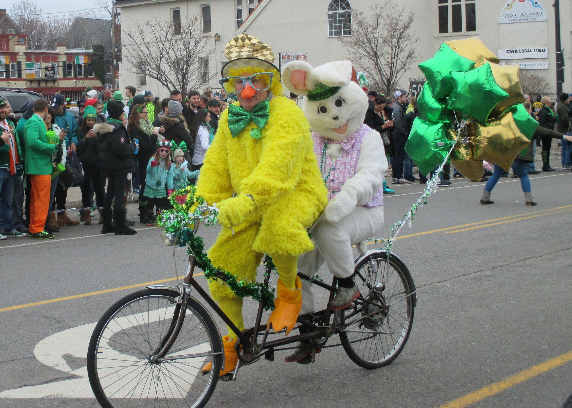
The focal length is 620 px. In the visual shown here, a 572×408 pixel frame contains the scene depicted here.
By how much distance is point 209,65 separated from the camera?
122ft

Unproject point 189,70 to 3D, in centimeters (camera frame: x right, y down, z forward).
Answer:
(-554, -767, 3575)

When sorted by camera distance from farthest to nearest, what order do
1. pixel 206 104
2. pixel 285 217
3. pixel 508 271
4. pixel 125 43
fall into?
pixel 125 43
pixel 206 104
pixel 508 271
pixel 285 217

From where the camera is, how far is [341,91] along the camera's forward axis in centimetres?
382

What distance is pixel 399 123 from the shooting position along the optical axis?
14283 mm

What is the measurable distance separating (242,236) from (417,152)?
1592 mm

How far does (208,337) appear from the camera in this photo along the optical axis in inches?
129

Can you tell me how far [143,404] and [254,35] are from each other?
1288 inches

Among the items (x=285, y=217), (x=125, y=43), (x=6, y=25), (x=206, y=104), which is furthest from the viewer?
(x=6, y=25)

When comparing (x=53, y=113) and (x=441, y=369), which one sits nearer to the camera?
(x=441, y=369)

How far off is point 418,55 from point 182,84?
12147 millimetres

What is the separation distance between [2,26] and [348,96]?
78.5 meters

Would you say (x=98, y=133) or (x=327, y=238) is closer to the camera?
(x=327, y=238)

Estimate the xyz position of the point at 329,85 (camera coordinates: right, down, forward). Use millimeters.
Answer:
(259, -713, 3729)

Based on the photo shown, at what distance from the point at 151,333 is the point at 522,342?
9.04 feet

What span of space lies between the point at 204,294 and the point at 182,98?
2404cm

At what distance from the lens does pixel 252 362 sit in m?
3.58

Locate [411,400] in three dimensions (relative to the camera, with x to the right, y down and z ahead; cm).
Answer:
(73, 115, 363)

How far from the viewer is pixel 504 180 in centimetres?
1520

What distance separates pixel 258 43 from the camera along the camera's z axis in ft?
11.4

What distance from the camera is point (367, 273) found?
4082 millimetres

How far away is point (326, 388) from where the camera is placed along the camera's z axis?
3.79 m

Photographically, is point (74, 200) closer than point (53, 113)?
No
